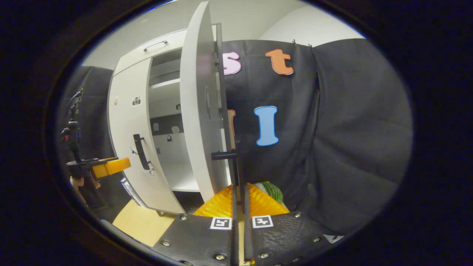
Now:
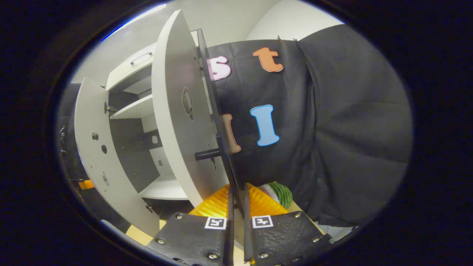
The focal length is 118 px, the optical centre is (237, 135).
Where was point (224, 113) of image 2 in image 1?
[229, 108]
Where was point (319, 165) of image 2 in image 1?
[312, 171]
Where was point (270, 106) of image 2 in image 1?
[274, 108]
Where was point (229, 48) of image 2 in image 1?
[243, 45]
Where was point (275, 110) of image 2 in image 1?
[279, 112]
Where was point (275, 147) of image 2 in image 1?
[272, 149]
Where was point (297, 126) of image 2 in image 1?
[297, 131]
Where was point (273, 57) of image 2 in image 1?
[285, 59]
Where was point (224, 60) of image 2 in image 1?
[236, 56]
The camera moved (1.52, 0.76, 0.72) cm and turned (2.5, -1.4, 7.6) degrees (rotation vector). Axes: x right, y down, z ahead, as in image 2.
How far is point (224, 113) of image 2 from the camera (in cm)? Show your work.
Same point in image 1: (229, 108)
Lens distortion: too large to triangulate
Depth ≈ 57.7 cm
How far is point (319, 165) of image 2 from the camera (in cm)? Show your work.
Same point in image 1: (312, 171)
Lens distortion: too large to triangulate
Depth ≈ 53.7 cm
